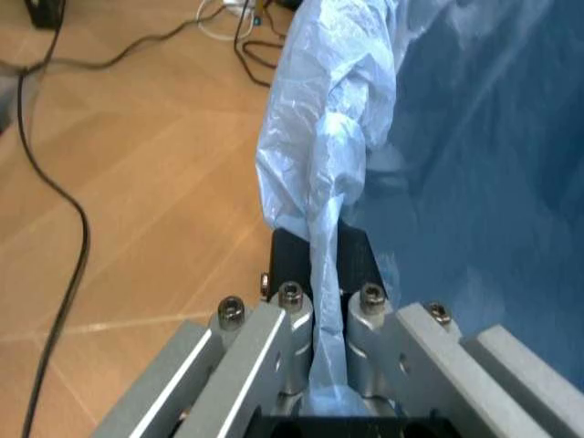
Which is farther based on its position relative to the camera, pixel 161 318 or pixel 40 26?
pixel 40 26

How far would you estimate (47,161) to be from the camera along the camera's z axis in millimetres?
563

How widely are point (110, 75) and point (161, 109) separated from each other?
0.163 metres

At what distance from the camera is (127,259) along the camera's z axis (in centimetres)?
49.1

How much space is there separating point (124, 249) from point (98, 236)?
5.1cm

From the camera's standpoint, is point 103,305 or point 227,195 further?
point 227,195

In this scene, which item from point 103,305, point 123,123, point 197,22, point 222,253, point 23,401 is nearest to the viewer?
point 23,401

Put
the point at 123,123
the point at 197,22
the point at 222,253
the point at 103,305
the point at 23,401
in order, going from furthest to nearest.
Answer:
the point at 197,22, the point at 123,123, the point at 222,253, the point at 103,305, the point at 23,401

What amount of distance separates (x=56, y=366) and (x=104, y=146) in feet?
1.122

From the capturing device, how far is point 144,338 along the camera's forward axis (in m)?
0.433

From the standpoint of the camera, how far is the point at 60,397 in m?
0.381

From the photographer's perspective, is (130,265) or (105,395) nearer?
(105,395)

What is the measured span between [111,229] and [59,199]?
112 millimetres

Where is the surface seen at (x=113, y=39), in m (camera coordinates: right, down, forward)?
(-0.484, -0.370, 0.796)

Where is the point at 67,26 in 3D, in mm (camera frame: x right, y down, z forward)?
(-610, -397, 793)

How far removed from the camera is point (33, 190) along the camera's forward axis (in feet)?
1.727

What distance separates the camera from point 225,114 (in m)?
0.717

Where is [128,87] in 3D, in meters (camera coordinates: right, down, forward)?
(-0.395, -0.242, 0.708)

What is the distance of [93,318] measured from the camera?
43.6 cm

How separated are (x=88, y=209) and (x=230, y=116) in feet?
1.109

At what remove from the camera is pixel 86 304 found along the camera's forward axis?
0.444 m

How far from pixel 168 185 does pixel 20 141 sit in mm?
300

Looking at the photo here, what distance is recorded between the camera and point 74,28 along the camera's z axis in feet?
2.600
